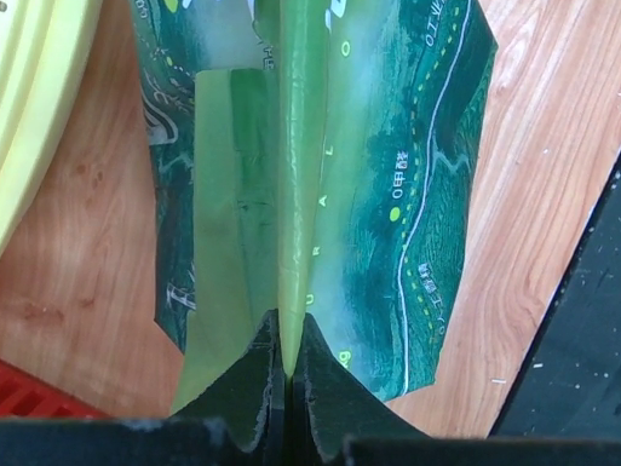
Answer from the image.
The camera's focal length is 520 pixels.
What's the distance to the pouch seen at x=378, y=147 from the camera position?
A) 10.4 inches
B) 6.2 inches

B)

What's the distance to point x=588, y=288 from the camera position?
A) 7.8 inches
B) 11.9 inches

B)

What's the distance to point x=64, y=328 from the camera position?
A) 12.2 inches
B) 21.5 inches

A)

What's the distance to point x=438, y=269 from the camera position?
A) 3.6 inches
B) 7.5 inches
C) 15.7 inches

B)

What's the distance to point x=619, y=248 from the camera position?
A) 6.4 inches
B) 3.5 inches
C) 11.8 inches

C)

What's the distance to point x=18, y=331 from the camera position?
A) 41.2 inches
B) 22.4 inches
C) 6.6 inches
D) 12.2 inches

D)

